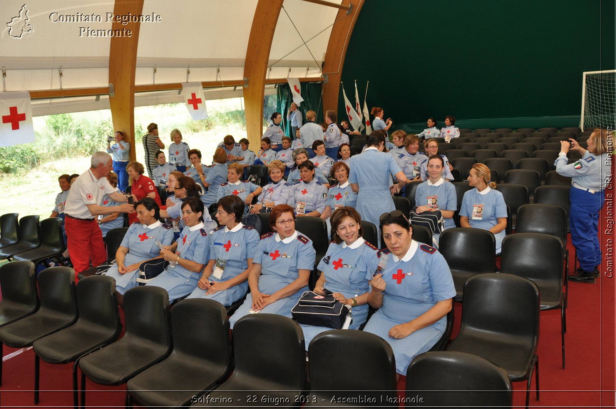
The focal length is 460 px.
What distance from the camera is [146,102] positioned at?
32.7 ft

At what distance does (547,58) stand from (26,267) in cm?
1345

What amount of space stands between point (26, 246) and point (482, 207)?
552 cm

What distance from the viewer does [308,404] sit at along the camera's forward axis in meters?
2.44

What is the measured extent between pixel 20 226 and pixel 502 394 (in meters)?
6.24

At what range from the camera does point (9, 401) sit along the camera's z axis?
11.0 feet

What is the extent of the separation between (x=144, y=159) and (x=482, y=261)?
788 cm

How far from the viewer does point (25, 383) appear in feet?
11.8

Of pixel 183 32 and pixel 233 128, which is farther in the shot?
pixel 233 128

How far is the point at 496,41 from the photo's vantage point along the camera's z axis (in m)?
13.1

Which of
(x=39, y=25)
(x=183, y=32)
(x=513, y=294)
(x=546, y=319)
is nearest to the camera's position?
(x=513, y=294)

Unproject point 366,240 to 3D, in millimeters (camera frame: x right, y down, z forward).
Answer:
(530, 323, 4121)

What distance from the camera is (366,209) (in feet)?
16.0

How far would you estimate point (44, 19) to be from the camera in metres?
7.56

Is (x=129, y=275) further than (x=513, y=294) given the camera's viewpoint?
Yes

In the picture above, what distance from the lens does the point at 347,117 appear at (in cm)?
1606

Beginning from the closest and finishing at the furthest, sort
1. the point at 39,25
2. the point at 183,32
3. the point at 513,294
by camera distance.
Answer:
the point at 513,294, the point at 39,25, the point at 183,32

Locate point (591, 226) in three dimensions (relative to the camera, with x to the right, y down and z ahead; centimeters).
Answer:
(278, 22, 446)

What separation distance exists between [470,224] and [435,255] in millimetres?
1845

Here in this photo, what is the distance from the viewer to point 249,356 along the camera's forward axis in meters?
2.72

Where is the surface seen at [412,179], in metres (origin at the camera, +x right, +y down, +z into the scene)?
(1.52, -0.36, 6.63)

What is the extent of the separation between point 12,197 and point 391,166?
692cm

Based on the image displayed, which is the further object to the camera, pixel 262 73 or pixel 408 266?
pixel 262 73
